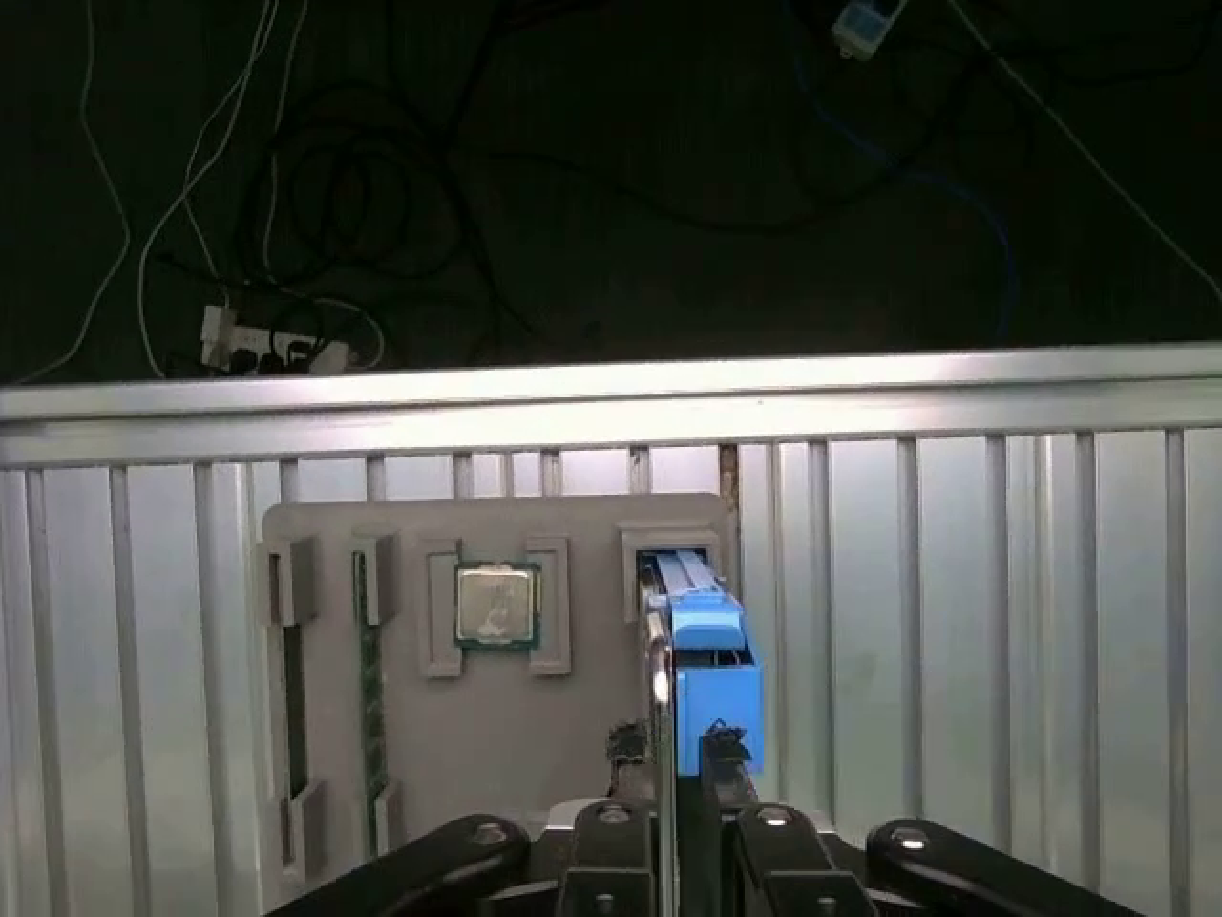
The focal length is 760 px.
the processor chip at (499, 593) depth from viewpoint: 31.8 centimetres
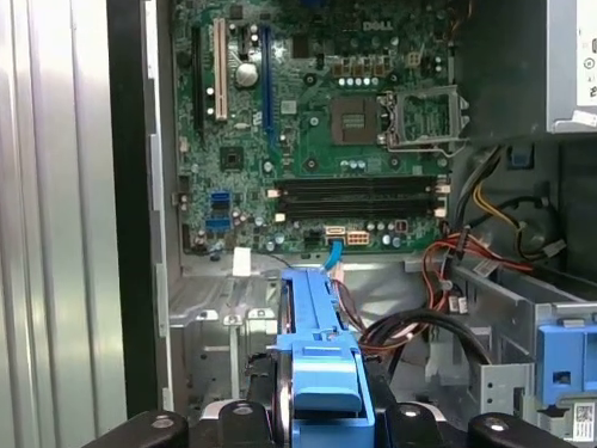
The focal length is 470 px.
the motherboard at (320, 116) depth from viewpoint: 41.9 centimetres
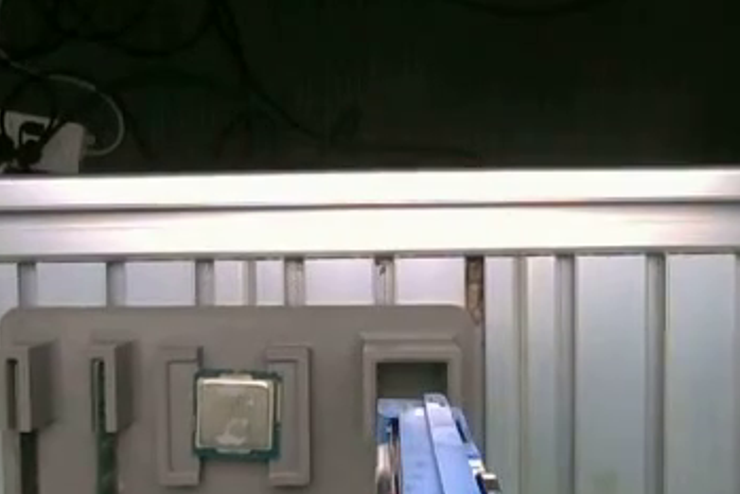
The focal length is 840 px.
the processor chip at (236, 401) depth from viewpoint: 35.0 centimetres
